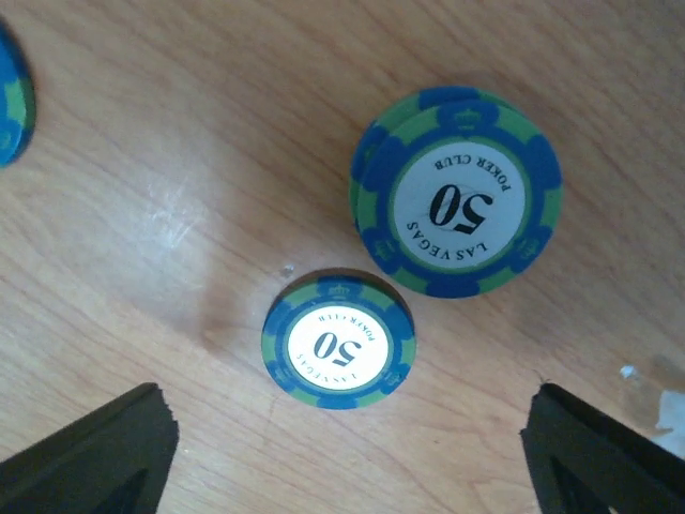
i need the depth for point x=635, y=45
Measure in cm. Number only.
8.2

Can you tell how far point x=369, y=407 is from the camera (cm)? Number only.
11.9

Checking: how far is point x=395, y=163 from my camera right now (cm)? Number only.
7.9

